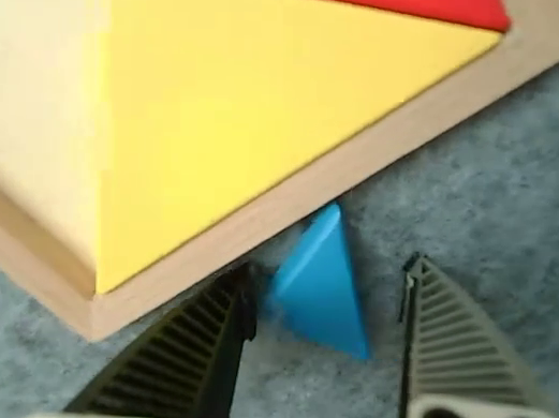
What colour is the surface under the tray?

Mottled grey

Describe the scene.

A gripper's two ridged fingers are on either side of a small blue piece on a grey surface. Next to it is a wooden tray holding a large yellow triangle, with part of a red piece visible at the top.

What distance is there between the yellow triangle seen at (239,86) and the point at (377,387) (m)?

0.095m

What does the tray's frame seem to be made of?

The frame seems to be made of light wood.

